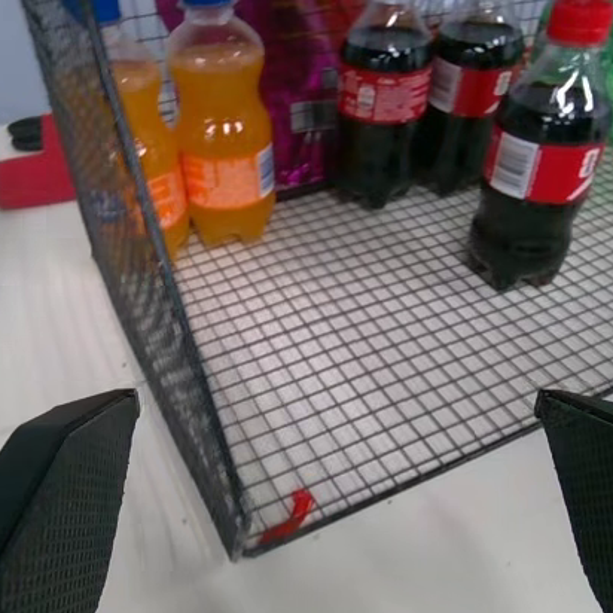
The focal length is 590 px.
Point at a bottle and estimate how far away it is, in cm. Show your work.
Position in the image: (554, 118)
Edge pixels: (495, 126), (598, 160)
Apparent span = √((598 − 495)² + (160 − 126)²) = 108 px
Real span ≈ 5.6 cm
Depth = focal length × real span / apparent span = 590 × 5.6 / 108 = 30.6 cm
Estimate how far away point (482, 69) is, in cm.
37.7
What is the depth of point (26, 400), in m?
0.314
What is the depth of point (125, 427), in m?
0.096
